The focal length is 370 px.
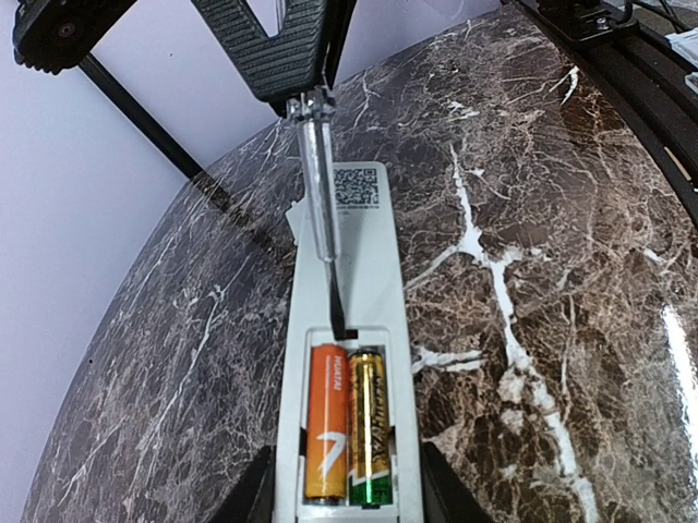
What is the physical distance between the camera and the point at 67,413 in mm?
400

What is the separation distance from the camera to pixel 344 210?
14.1cm

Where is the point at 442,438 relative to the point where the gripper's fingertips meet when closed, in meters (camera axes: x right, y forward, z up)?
(0.038, 0.041, -0.015)

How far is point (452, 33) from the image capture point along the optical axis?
0.42 metres

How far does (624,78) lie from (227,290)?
0.36 meters

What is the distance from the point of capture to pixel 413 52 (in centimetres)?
44.4

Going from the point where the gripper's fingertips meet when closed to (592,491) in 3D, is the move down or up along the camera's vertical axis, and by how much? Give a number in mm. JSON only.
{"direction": "down", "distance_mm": 21}

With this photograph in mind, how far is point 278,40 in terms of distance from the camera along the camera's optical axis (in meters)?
0.08

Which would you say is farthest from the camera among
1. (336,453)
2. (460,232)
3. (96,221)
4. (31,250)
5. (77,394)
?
(96,221)

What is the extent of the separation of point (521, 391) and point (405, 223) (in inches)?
5.17

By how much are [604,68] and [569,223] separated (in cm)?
15.9

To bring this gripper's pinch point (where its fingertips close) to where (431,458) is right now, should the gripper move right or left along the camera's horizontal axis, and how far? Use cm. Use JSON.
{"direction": "right", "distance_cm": 1.9}

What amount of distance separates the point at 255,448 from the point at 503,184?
204 mm

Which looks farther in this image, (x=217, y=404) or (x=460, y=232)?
(x=217, y=404)

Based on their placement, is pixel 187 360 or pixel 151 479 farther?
pixel 187 360

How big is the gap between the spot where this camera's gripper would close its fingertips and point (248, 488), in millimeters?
32

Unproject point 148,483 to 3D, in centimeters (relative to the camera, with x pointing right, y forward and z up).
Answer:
(-13.8, 21.3, -15.9)

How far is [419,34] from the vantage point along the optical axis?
507mm

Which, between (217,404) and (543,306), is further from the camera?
(217,404)

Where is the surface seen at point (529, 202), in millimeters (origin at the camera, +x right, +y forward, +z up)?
(101, 180, 32)

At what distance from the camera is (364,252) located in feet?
0.41

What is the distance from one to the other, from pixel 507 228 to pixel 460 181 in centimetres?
5.7

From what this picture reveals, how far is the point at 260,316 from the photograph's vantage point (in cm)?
26.1

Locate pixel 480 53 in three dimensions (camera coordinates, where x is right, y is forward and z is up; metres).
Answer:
(0.146, 0.330, 0.218)

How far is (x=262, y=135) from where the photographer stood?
23.65 inches

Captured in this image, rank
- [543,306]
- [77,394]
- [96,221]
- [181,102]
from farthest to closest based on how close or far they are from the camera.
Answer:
[181,102], [96,221], [77,394], [543,306]

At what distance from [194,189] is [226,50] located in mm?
636
